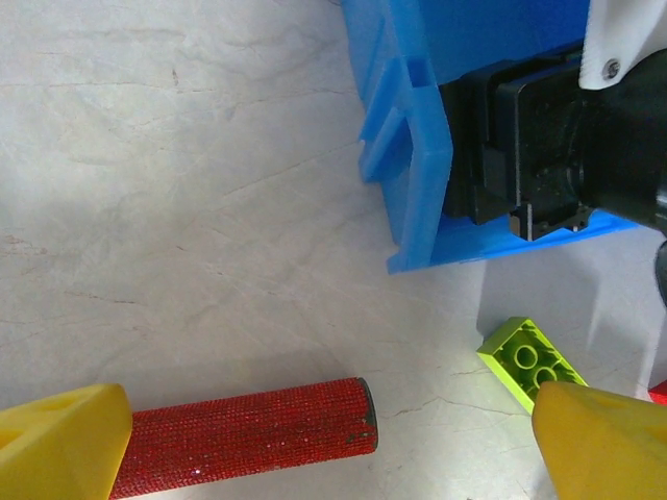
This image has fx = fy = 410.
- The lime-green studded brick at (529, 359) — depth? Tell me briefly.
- It's about 22.9 cm away.
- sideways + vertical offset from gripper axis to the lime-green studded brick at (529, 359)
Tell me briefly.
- The gripper should go 11.3 cm right and 8.3 cm down.
